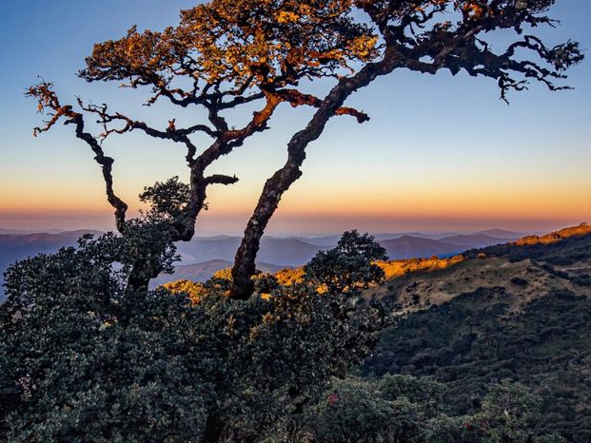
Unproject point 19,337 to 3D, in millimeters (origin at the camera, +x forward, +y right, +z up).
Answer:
(8604, -5917, -2486)

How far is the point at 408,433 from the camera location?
27.0 meters

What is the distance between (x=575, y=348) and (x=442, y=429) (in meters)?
68.5

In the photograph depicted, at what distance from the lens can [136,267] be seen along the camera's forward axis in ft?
38.3

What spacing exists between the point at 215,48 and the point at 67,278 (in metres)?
8.80

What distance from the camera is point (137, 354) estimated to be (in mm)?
8610

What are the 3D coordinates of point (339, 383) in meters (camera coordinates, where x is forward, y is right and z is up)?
(28.29, 2.68, -10.53)

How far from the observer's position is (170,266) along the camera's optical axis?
12142mm

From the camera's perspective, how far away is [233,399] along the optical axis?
10.2 meters

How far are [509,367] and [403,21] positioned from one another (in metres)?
77.2

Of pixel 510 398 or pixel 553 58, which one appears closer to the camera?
pixel 553 58

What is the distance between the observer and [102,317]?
10.0 meters

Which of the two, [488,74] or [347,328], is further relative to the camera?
[488,74]

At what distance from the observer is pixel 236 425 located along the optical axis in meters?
11.4

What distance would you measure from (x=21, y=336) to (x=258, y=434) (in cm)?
663

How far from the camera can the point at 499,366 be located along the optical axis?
7738 centimetres

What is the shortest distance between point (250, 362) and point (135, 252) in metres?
4.30

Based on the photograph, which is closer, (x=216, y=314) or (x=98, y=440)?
(x=98, y=440)

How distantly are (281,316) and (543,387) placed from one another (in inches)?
2659

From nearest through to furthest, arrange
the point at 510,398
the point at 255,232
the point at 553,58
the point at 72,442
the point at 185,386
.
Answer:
the point at 72,442 → the point at 185,386 → the point at 255,232 → the point at 553,58 → the point at 510,398

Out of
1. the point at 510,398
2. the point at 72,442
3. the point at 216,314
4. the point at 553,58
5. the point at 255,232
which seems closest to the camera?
the point at 72,442

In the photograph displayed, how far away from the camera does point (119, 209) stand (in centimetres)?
1466

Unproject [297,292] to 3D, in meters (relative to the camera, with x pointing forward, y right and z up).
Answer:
(11.28, -0.01, -1.86)
